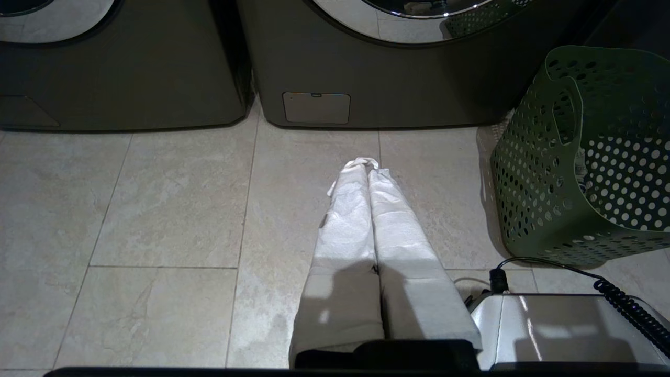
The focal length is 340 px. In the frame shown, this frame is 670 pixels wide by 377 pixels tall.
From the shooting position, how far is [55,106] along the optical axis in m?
0.794

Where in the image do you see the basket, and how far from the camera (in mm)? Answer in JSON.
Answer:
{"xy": [585, 173], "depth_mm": 840}

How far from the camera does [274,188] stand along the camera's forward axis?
33.72 inches

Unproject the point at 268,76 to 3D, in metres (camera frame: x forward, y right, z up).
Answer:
(0.764, -0.152, 0.260)

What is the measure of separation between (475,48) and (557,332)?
0.545 metres

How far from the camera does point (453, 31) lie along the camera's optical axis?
0.650m

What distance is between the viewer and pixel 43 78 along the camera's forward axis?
721mm

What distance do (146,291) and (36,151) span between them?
1.670ft

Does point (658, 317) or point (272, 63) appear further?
point (272, 63)

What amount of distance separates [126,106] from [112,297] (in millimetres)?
442

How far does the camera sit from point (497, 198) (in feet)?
2.741

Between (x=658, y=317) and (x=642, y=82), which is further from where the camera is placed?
(x=642, y=82)

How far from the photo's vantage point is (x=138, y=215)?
31.77 inches

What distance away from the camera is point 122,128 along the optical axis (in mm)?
875

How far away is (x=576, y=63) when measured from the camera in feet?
2.249

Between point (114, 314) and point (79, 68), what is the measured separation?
52.3cm

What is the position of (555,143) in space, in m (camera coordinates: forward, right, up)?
(0.593, 0.387, 0.084)
